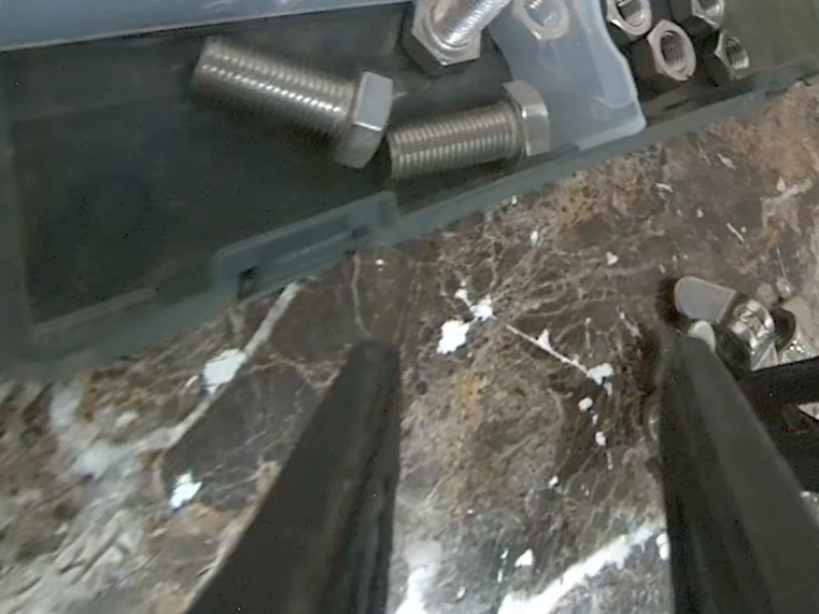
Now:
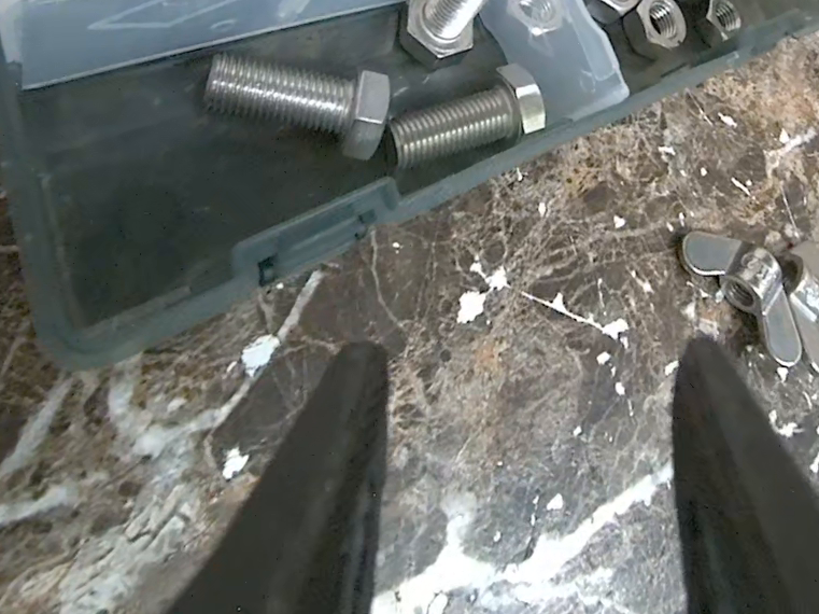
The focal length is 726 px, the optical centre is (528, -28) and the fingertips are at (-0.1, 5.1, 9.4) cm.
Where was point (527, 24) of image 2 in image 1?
[540, 40]
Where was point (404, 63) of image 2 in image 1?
[404, 67]
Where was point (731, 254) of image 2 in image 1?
[723, 304]
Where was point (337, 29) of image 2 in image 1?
[337, 23]
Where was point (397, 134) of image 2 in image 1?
[394, 143]
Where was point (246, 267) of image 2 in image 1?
[226, 276]
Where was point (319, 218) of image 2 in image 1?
[310, 229]
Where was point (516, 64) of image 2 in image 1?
[522, 80]
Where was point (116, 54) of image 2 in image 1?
[100, 23]
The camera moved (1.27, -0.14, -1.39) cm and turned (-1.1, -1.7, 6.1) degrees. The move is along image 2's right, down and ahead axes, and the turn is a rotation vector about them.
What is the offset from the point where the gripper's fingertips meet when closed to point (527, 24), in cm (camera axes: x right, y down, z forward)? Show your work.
Match in image 1: (540, 40)
Lens distortion: small
Corrected for the turn = (540, 40) rotated by (1.1, 1.7, -6.1) degrees = (568, 23)
Shift in x = 568 - 527 = 41 px
Pixels from centre = 568 - 528 = 40 px
Depth = (focal length * move right - pixels from centre * move ahead) / shift = (726 * 1.27 - 40 * (-1.39)) / 41 = (922.02 - (-55.6)) / 41 = 977.62 / 41 = 23.8 cm
Right of the camera = (x - centre x) * depth / focal length = (527 - 528) * 23.8 / 726 = 0.0 cm
Down from the camera = (y - centre y) * depth / focal length = (24 - (-28)) * 23.8 / 726 = 1.7 cm
From the fingertips = (right, down, depth) - fingertips = (0.0, 1.7, 23.8) - (-0.1, 5.1, 9.4) = (0.1, -3.4, 14.4) cm
Would the fingertips close on that exact spot? no
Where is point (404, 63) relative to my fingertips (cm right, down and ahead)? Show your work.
Match in image 1: (404, 67)
Lens distortion: small
Corrected for the turn = (404, 67) rotated by (1.1, 1.7, -6.1) degrees = (436, 64)
Shift in x = 436 - 404 = 32 px
Pixels from centre = 436 - 528 = -92 px
Depth = (focal length * move right - pixels from centre * move ahead) / shift = (726 * 1.27 - (-92) * (-1.39)) / 32 = (922.02 - 127.88) / 32 = 794.14 / 32 = 24.8 cm
Right of the camera ~ -4.2 cm
Down from the camera ~ 2.9 cm
From the fingertips = (right, down, depth) - fingertips = (-4.2, 2.9, 24.8) - (-0.1, 5.1, 9.4) = (-4.1, -2.2, 15.4) cm
Would the fingertips close on that exact spot? no
